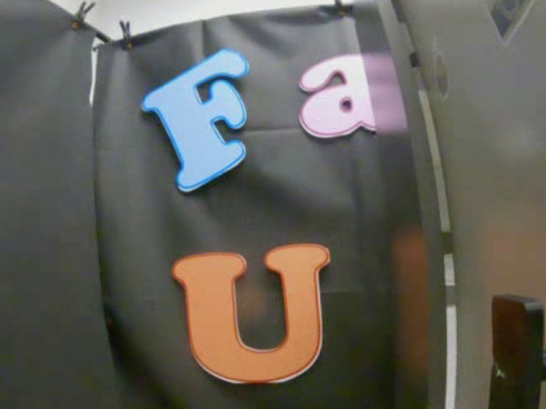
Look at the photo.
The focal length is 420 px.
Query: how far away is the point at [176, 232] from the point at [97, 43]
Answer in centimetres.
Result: 61.8 cm
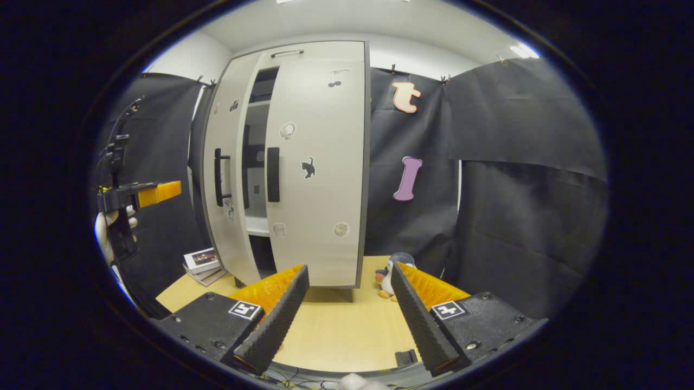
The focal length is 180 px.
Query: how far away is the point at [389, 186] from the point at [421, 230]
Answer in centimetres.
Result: 39.0 cm
